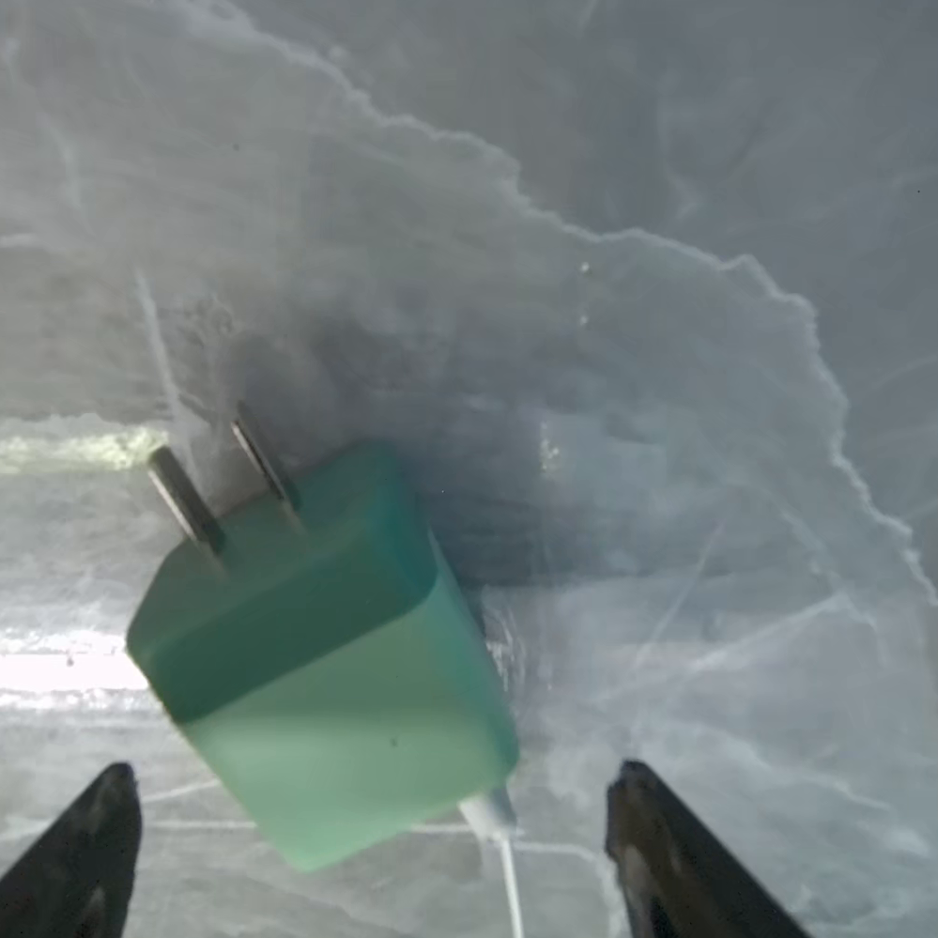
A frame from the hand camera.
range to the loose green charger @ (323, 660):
8.4 cm
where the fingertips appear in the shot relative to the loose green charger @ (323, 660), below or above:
below
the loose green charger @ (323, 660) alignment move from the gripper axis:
0.8 cm to the left, 2.6 cm up
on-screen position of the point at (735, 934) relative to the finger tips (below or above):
below
